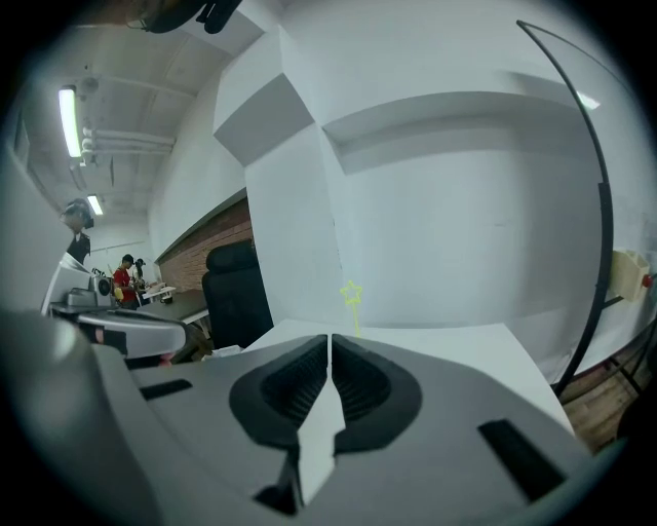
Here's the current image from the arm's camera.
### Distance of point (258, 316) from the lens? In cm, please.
Approximately 79.6 cm.

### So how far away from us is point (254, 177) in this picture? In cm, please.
I'd estimate 59.2 cm.

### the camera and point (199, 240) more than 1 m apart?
Yes.

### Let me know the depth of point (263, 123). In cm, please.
43.3 cm or so.

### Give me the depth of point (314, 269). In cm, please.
It's 53.7 cm away.

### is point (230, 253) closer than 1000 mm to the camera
Yes.

